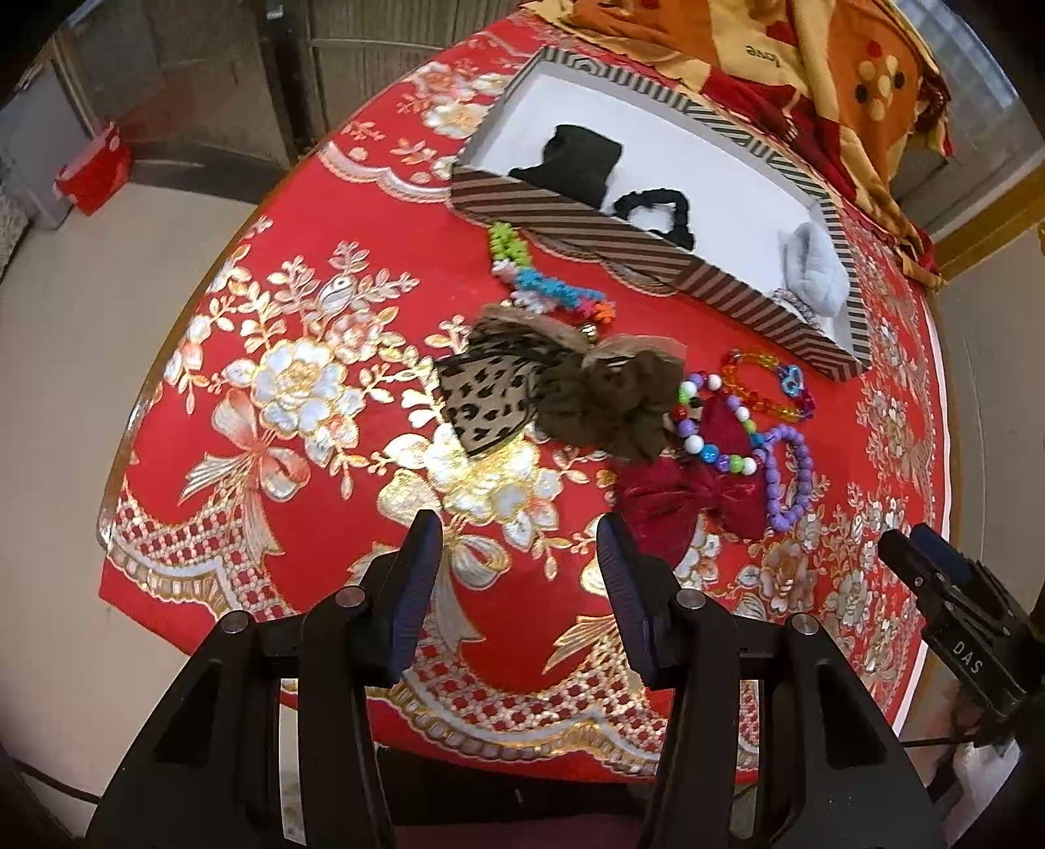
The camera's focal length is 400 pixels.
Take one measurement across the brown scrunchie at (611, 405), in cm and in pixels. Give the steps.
True span ~ 6.2 cm
Opposite edges: (537, 378), (668, 411)
Span in pixels = sqrt((668 - 537)**2 + (411 - 378)**2) = 135 px
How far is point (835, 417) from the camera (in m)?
0.247
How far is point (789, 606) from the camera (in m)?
0.203
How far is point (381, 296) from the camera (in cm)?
19.8
